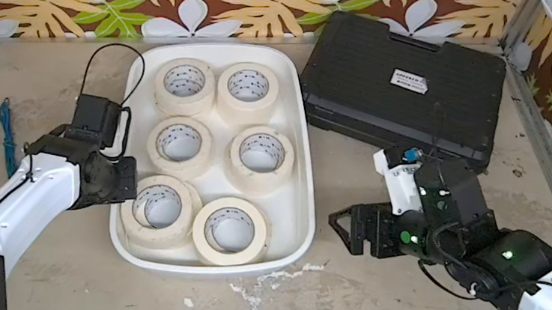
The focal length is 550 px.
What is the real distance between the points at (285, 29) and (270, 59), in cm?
18.7
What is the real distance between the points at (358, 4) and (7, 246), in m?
0.93
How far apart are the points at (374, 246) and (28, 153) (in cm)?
44.3
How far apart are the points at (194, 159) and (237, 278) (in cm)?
21.1
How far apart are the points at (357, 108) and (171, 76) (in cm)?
36.5
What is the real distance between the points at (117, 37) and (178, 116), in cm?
33.5
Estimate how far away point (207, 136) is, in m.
0.98
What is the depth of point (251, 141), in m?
0.99
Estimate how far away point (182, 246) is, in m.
0.92
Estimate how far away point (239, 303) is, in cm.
86.9
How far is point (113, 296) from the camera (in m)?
0.87
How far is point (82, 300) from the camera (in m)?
0.88
